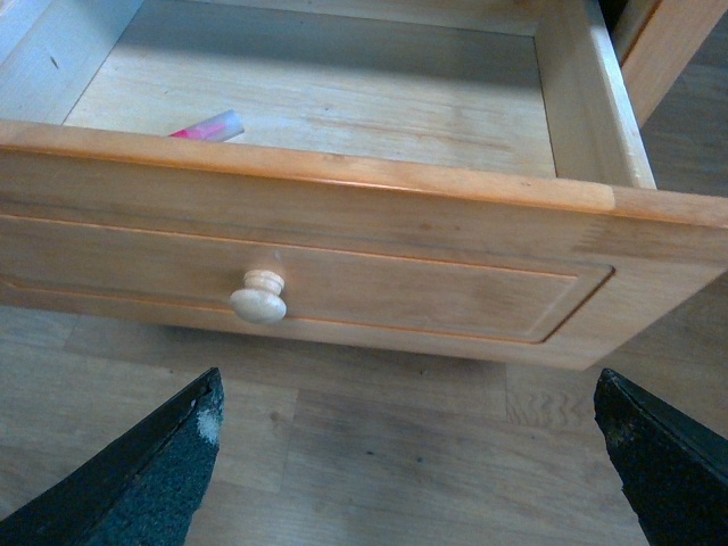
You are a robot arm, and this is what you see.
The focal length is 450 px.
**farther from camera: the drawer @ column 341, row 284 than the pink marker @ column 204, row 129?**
no

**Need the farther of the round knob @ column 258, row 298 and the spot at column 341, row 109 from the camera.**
the spot at column 341, row 109

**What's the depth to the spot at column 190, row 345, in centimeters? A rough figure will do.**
about 54 cm

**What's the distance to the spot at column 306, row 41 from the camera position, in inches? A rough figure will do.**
about 14 in

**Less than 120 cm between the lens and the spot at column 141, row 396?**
yes

